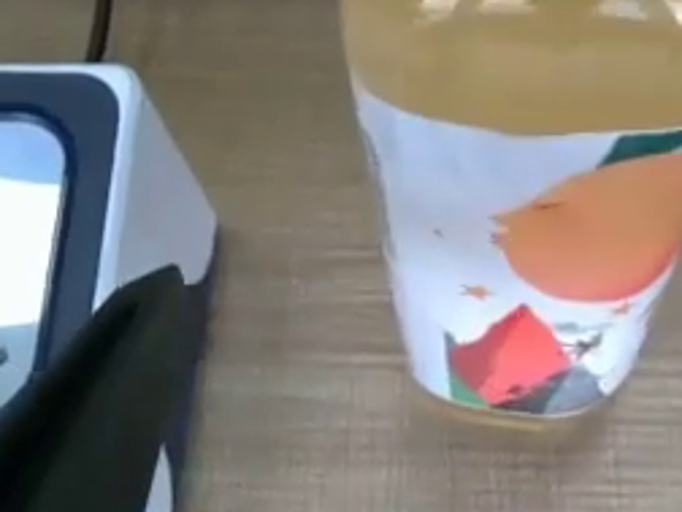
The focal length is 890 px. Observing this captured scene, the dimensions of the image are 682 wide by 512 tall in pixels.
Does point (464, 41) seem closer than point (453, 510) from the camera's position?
Yes

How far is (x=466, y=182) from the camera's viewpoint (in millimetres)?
138

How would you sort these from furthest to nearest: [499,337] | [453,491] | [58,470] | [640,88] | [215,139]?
1. [215,139]
2. [453,491]
3. [499,337]
4. [640,88]
5. [58,470]

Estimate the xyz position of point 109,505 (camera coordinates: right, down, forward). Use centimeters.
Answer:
(-2.4, 2.6, 9.4)

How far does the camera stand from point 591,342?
0.181 metres

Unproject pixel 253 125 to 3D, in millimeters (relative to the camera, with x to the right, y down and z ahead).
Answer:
(-26, -41, 289)

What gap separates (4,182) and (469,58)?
5.06 inches

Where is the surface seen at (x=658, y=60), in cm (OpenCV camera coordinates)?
(4.4, -2.7, 11.7)

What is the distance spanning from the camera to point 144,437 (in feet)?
0.343

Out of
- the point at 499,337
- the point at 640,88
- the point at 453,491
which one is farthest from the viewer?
the point at 453,491

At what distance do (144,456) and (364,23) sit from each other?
6.6 centimetres

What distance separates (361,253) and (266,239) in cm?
2.9

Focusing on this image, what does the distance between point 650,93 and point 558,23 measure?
0.016 m

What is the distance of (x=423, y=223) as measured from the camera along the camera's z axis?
15.3cm

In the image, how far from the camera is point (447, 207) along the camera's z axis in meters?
0.145

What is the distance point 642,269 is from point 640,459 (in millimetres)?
85

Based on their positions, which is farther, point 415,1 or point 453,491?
point 453,491

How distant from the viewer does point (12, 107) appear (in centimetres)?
21.5

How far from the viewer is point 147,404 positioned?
10.6 cm

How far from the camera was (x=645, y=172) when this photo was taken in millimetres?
131

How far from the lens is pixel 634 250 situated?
5.91 inches

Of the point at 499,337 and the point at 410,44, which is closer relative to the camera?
the point at 410,44

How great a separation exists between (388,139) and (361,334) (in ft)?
0.381
